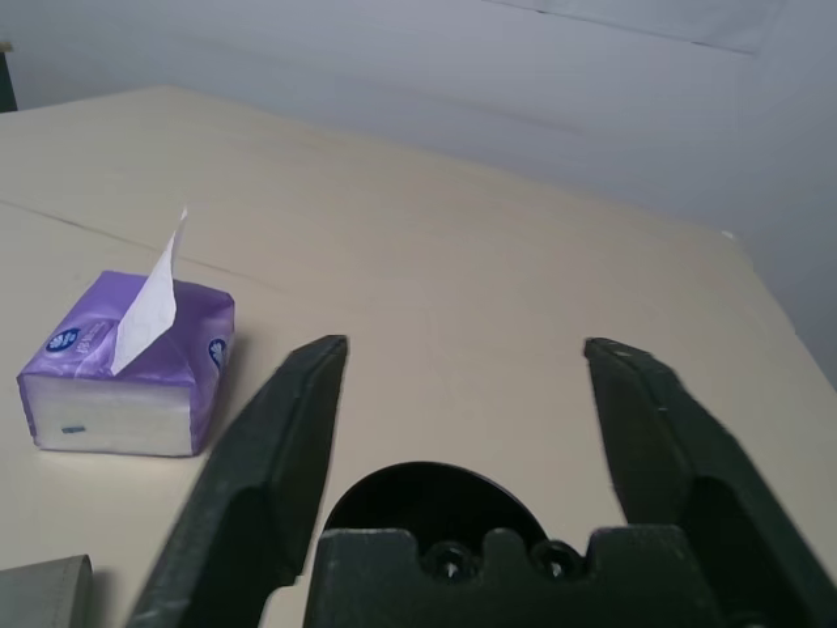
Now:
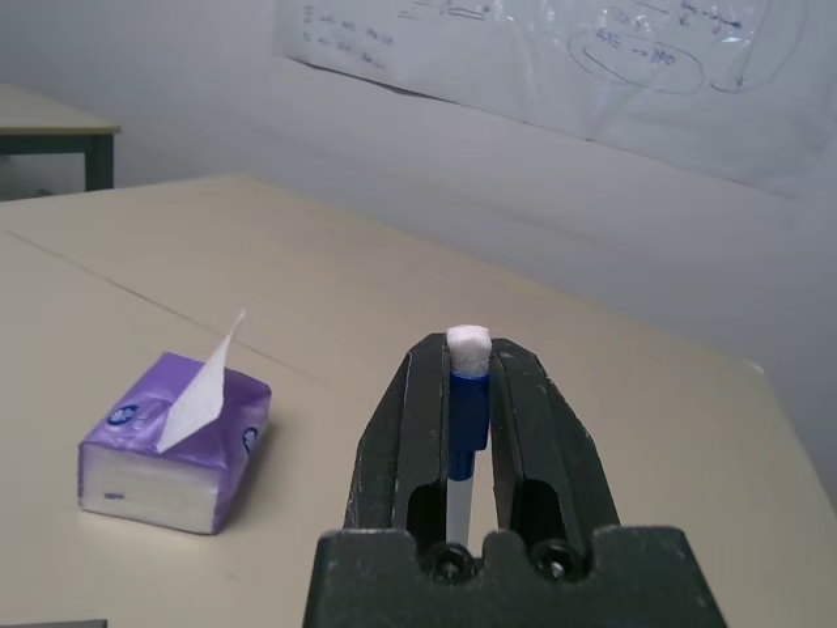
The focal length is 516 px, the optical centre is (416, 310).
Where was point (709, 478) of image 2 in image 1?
[692, 341]
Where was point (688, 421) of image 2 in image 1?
[666, 291]
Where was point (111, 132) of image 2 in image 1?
[3, 50]
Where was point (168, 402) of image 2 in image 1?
[114, 320]
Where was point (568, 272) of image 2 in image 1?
[528, 162]
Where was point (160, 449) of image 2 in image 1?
[114, 370]
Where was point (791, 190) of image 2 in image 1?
[753, 48]
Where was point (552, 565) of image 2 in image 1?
on the gripper
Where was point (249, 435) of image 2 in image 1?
[216, 347]
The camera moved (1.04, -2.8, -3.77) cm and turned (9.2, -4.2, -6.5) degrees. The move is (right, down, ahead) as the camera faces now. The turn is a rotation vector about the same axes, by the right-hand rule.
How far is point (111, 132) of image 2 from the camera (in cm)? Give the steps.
Match in image 1: (3, 50)
Lens distortion: too large to triangulate
Estimated depth ≈ 133.3 cm
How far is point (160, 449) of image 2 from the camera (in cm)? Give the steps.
Match in image 1: (114, 370)
Lens distortion: small
Corrected for the turn = (114, 370) rotated by (-9.2, 4.2, 6.5) degrees = (146, 419)
Disparity in y = 419 − 449 = -30 px
Pixels from centre = 419 − 310 = 109 px
Depth = (focal length × move down − pixels from centre × move ahead) ÷ disparity = (516 × (-2.8) − 109 × (-3.77)) ÷ (-30) = (-1444.8 − (-410.93)) ÷ (-30) = -1033.87 ÷ (-30) = 34.5 cm
